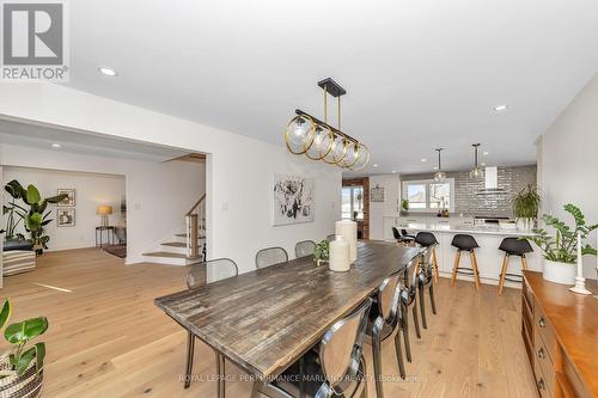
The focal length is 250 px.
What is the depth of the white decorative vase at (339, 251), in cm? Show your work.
Edges: (339, 235), (339, 272)
Physical size ≈ 31.4 cm
Size in pixels = 272 - 235 = 37 px
Depth = focal length · physical size / size in pixels = 250 · 31.4 / 37 = 212.2 cm
